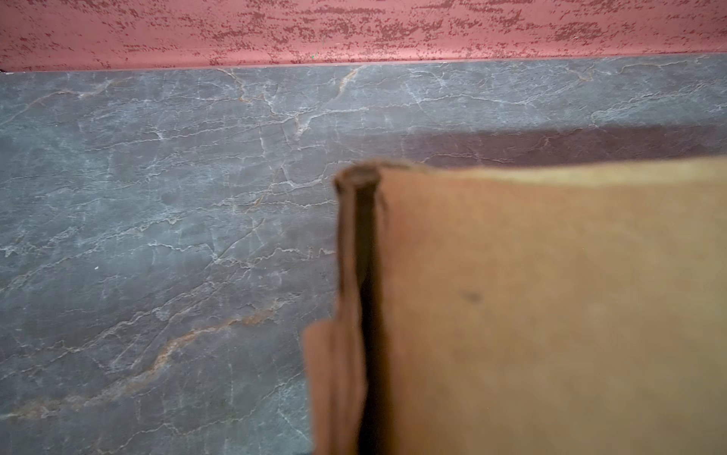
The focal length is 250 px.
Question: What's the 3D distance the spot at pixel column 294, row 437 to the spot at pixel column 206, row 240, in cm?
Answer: Roughly 14.5cm.

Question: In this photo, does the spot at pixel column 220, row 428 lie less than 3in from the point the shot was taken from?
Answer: no

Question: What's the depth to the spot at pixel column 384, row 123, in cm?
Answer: 25.1cm from the camera.

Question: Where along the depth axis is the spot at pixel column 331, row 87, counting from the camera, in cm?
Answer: Roughly 27.2cm from the viewpoint.

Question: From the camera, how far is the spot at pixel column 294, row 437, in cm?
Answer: That's 15.2cm.

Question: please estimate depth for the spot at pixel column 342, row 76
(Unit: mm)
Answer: Looks like 278mm.

